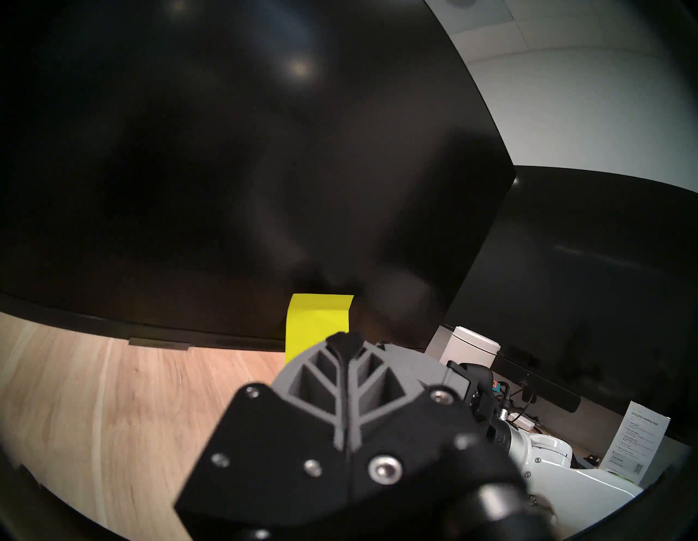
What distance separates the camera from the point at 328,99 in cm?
18.0

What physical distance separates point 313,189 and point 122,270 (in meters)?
0.139

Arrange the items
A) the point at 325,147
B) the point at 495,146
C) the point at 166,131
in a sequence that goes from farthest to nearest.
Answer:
1. the point at 495,146
2. the point at 325,147
3. the point at 166,131

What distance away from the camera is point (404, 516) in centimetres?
4.0

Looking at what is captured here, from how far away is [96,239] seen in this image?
5.06 inches

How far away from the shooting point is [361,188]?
22.6 centimetres

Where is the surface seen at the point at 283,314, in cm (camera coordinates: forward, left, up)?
(22.5, 5.5, -4.0)

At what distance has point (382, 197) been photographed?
9.54 inches

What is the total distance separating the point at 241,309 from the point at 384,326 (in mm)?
174

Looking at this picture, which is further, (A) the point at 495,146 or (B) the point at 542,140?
(B) the point at 542,140

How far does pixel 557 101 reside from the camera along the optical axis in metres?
1.304

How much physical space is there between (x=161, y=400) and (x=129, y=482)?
0.560 ft

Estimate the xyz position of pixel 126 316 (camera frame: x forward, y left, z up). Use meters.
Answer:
(0.152, 0.142, -0.031)

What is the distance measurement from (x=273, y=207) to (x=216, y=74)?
89 mm

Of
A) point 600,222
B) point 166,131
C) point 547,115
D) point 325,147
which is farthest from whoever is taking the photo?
point 547,115

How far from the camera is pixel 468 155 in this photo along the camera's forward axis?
0.955 feet

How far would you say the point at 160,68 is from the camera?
0.382 ft

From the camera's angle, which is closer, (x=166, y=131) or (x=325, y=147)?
(x=166, y=131)

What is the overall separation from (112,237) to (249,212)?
0.084 m

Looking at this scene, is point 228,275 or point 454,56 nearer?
point 228,275

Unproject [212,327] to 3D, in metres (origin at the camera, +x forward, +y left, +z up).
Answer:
(0.191, 0.101, -0.044)

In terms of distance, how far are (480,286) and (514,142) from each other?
954 millimetres

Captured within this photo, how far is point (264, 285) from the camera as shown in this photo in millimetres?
205
